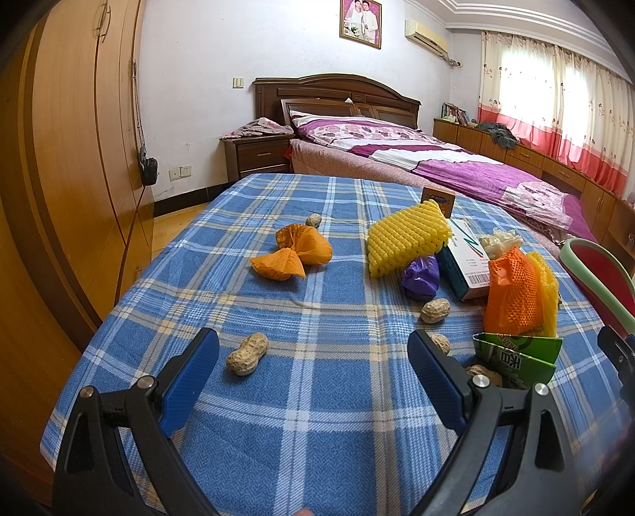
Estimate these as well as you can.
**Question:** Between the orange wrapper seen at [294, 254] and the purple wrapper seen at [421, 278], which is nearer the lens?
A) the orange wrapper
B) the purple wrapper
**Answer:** B) the purple wrapper

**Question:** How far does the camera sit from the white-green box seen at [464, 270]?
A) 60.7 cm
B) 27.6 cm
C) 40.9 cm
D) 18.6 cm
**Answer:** D) 18.6 cm

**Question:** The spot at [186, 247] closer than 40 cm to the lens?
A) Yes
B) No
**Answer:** A) Yes

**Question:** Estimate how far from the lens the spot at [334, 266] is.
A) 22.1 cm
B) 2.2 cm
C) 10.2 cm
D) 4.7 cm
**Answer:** A) 22.1 cm

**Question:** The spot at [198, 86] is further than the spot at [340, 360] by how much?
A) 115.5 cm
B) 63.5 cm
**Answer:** A) 115.5 cm

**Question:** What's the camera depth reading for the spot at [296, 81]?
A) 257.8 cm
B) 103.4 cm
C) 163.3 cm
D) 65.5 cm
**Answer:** C) 163.3 cm

